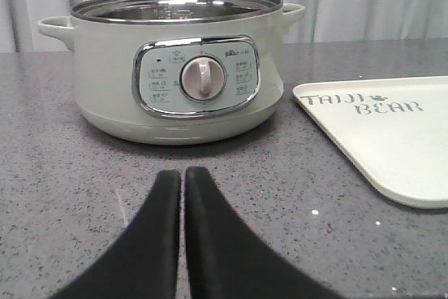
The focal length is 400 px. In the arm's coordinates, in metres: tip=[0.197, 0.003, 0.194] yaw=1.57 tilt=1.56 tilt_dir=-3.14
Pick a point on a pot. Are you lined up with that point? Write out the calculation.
Pot: at (181, 70)
Spot straight below the gripper: below the image
Error right in the image ≈ 0.005 m
Error up in the image ≈ 0.237 m
Image right, in the arm's axes = (cos(yaw), sin(yaw)) = (cos(1.57), sin(1.57)) = (0.001, 1.000)
Image up, in the arm's axes = (-sin(yaw), cos(yaw)) = (-1.000, 0.001)
Move = error right · image right + error up · image up = 0.005 · (0.001, 1.000) + 0.237 · (-1.000, 0.001) = (-0.237, 0.005) m
Goal = tip + move = (0.197, 0.003) + (-0.237, 0.005) = (-0.040, 0.008) m
Length of the move = √((-0.237)² + 0.005²) = 0.237 m
Lined up (within 0.02 m)? 0.237 ≥ 0.02, so no
